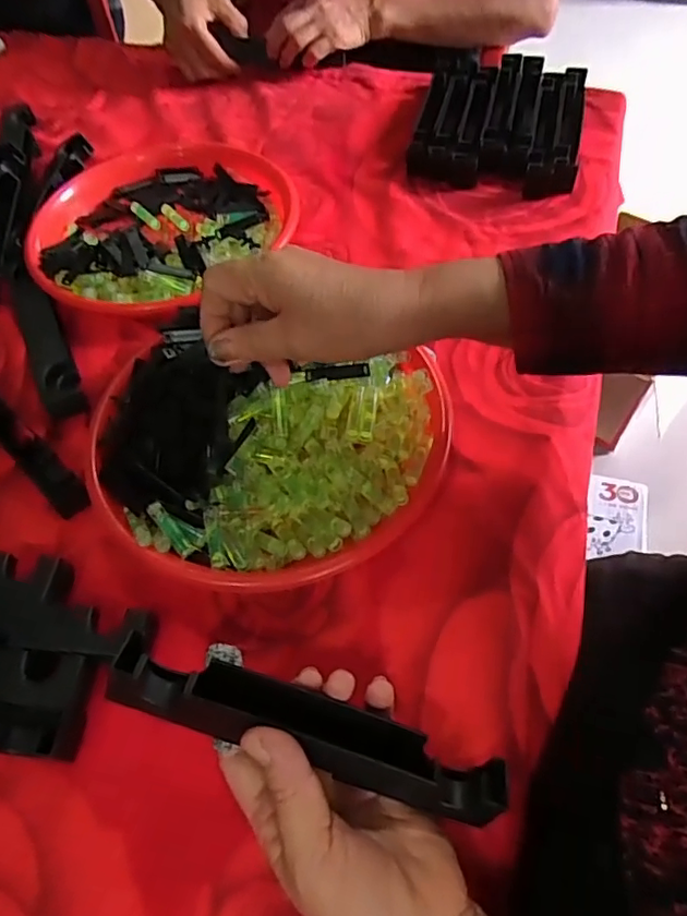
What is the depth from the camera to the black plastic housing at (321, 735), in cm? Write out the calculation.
Edge pixels: (113, 661), (506, 801)
Actual span parallel to the image plane ~ 20.2 cm
Span in pixels = sqrt((506 - 113)**2 + (801 - 661)**2) = 417 px
Focal length ~ 610 px
Distance = focal length * actual span / span in pixels = 610 * 20.2 / 417 = 29.5 cm
